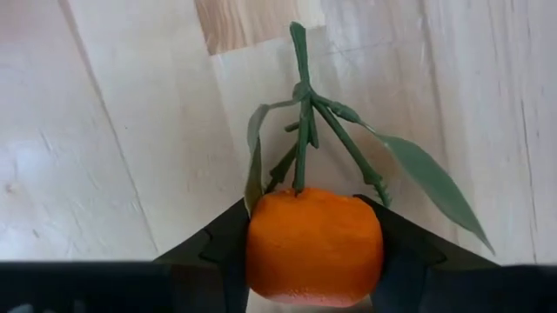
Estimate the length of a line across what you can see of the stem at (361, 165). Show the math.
Real size: about 4.8 cm
Edge pixels: (314, 103), (388, 199)
Size in the image = sqrt((388 - 314)^2 + (199 - 103)^2) = 121 px
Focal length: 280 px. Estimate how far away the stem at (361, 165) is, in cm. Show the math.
Distance = focal length * real size / size in the image = 280 * 4.8 / 121 = 11.1 cm
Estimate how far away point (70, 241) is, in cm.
12.1
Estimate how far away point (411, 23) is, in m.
0.10
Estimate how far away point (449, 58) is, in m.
0.10
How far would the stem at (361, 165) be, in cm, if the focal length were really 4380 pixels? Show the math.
Distance = focal length * real size / size in the image = 4380 * 4.8 / 121 = 173.8 cm
